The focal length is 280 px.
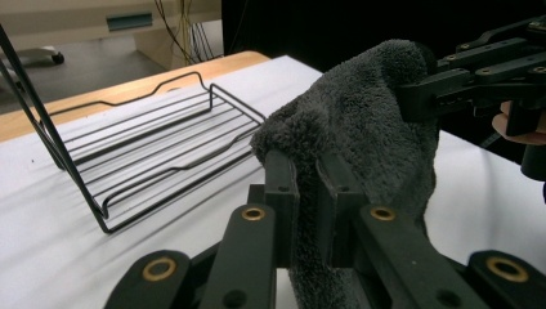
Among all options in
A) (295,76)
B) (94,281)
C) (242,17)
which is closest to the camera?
(94,281)

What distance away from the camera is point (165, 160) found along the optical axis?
325mm

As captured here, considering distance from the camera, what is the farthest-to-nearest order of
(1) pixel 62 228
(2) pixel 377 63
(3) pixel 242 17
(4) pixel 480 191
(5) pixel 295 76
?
(3) pixel 242 17 > (5) pixel 295 76 > (4) pixel 480 191 > (1) pixel 62 228 > (2) pixel 377 63

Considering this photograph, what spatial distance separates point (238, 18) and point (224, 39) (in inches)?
6.21

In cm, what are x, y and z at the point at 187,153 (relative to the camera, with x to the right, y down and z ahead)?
(-10.4, -0.1, 33.7)

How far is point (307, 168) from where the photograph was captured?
8.8 centimetres

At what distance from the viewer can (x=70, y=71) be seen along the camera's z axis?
1.63m

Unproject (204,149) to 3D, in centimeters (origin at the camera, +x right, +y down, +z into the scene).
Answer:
(-8.6, -0.6, 34.6)

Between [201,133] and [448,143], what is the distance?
365 mm

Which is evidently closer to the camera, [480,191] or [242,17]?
[480,191]

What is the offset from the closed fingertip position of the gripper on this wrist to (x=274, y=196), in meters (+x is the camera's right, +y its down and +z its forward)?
(-0.009, 0.003, -0.046)

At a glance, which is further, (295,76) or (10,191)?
(295,76)

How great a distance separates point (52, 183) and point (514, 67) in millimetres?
391

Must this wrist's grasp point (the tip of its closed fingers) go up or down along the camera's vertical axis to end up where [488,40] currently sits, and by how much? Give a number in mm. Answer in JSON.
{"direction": "up", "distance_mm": 90}

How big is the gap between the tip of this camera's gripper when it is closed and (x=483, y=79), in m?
0.14

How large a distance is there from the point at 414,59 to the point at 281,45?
129.7 centimetres

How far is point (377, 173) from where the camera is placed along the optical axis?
0.15 metres

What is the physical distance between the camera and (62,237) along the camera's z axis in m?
0.24

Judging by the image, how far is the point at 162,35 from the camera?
5.412ft

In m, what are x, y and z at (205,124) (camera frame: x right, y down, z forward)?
(-0.094, -0.042, 0.388)

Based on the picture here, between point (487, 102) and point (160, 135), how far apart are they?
1.093ft

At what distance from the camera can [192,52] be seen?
166.0 cm

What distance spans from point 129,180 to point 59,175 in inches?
2.76

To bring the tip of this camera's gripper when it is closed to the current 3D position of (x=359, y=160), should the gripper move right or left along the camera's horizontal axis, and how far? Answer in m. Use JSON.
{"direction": "right", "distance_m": 0.034}

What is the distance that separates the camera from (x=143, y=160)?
12.61 inches

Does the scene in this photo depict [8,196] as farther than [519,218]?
No

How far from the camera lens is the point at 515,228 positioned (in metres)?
0.31
